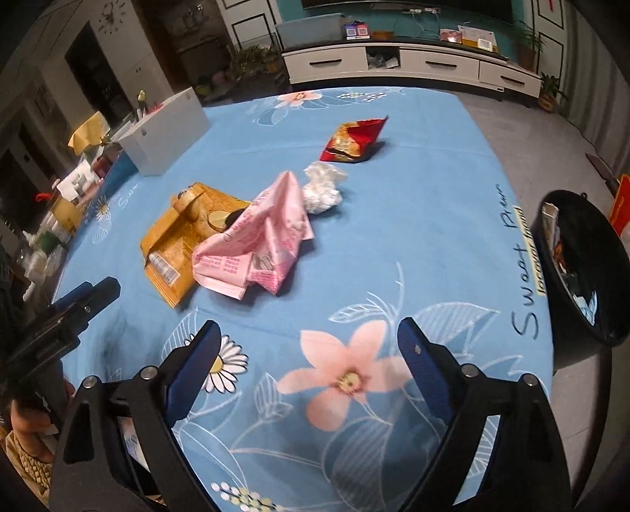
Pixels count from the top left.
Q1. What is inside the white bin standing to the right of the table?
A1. The bin is black, not white.

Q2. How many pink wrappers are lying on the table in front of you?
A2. There is one pink wrapper on the table.

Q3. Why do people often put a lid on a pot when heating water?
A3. A lid keeps the heat in, so the water boils sooner.

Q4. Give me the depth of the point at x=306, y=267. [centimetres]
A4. Maybe 21.4 centimeters.

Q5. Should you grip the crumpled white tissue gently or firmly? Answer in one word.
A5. Gently

